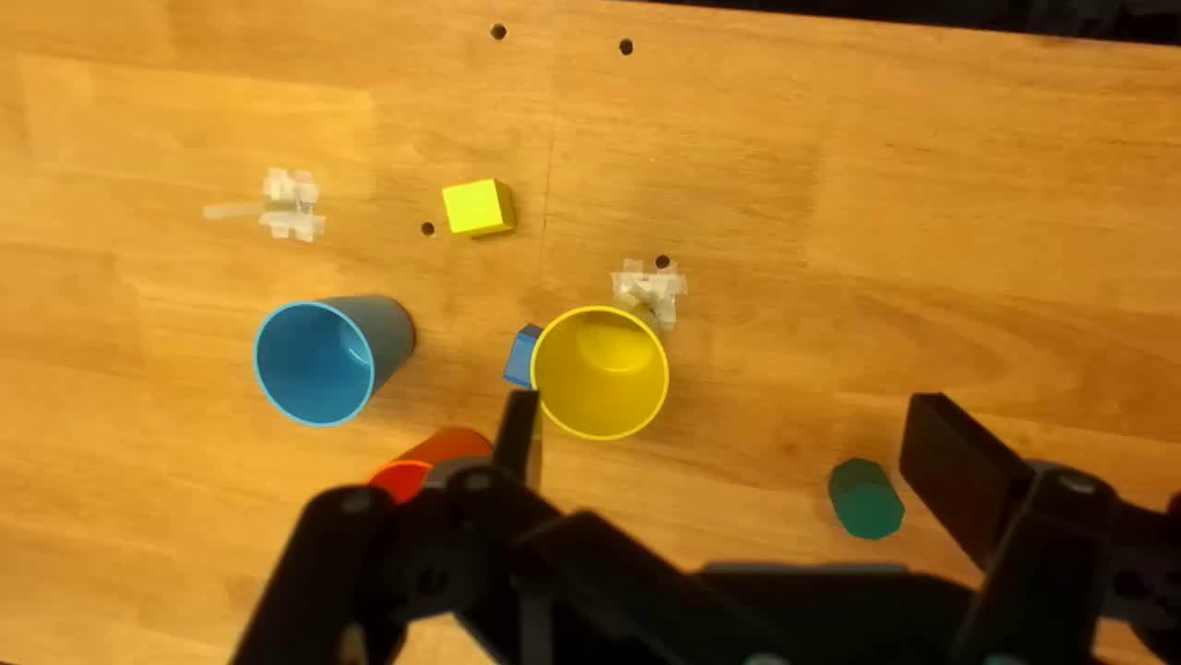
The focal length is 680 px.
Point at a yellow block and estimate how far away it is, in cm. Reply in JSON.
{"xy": [476, 208], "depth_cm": 41.9}
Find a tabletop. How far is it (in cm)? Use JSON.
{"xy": [970, 185], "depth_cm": 39.5}
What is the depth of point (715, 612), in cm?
7.6
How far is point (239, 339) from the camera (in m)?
0.505
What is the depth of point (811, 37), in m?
0.391
